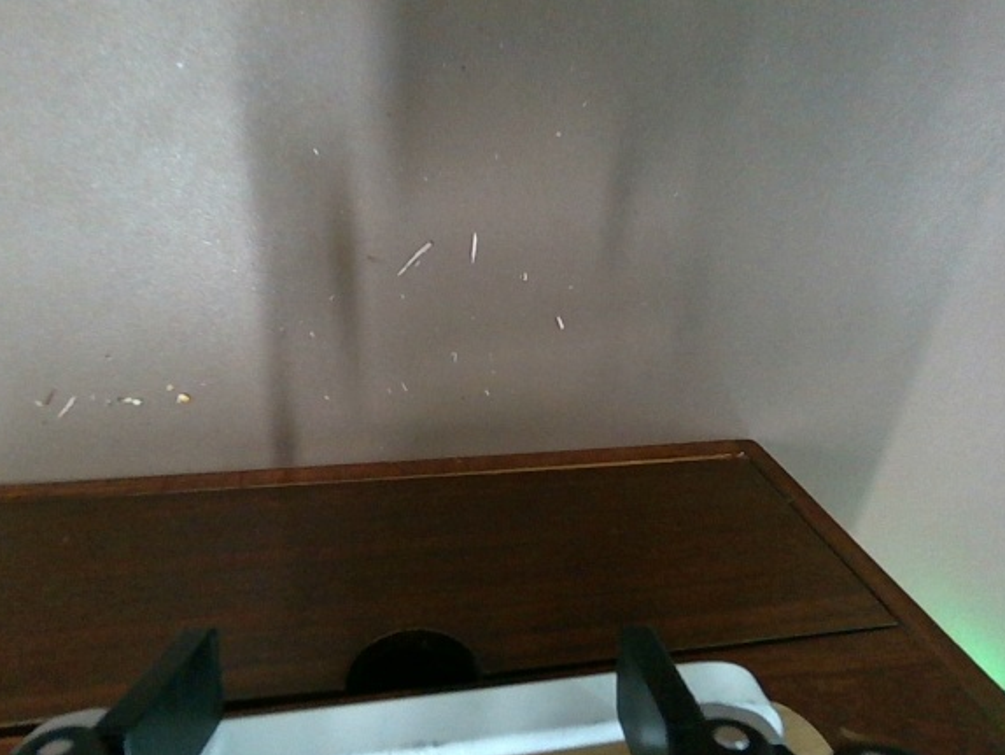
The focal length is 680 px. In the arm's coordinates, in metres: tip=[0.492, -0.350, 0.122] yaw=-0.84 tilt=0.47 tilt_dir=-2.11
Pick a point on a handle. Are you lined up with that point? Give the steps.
Handle: pixel (473, 733)
Where the gripper would land: (418, 654)
Error right in the image ≈ 0.010 m
Error up in the image ≈ -0.001 m
Image right, in the arm's axes = (cos(yaw), sin(yaw)) = (cos(-0.84), sin(-0.84)) = (0.667, -0.745)
Image up, in the arm's axes = (-sin(yaw), cos(yaw)) = (0.745, 0.667)
Move = error right · image right + error up · image up = 0.010 · (0.667, -0.745) + (-0.001) · (0.745, 0.667) = (0.006, -0.008) m
New position = tip + move = (0.492, -0.350) + (0.006, -0.008) = (0.498, -0.358) m
Distance to move = √(0.006² + (-0.008)²) = 0.010 m
Lined up (within 0.02 m)? 0.010 < 0.02, so yes
